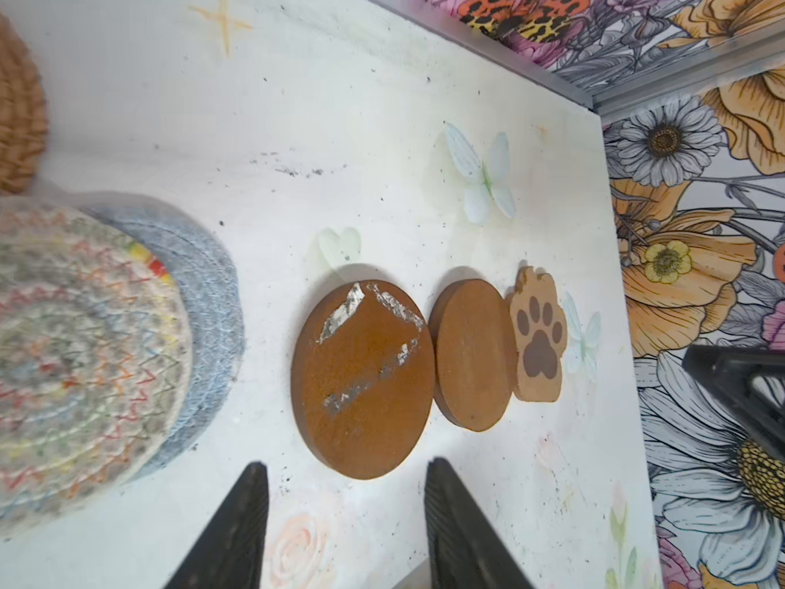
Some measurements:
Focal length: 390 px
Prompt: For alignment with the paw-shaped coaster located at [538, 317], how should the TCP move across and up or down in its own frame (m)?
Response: Move the gripper 0.190 metres right and 0.129 metres down.

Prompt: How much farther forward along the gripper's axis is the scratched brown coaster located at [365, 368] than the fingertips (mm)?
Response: I'd say 121 millimetres.

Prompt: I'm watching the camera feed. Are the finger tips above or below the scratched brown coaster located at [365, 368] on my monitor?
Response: The finger tips appear below the scratched brown coaster located at [365, 368] in the image.

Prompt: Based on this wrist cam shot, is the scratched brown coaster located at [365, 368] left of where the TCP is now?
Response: No

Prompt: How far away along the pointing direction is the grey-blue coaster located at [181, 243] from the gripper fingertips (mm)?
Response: 104 millimetres from the fingertips.

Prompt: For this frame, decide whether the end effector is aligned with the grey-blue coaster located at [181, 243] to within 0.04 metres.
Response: No

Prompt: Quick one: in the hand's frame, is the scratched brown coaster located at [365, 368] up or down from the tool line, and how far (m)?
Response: It's 0.069 metres down.

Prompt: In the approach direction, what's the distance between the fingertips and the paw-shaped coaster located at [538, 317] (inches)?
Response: 10.1 inches in the pointing direction.

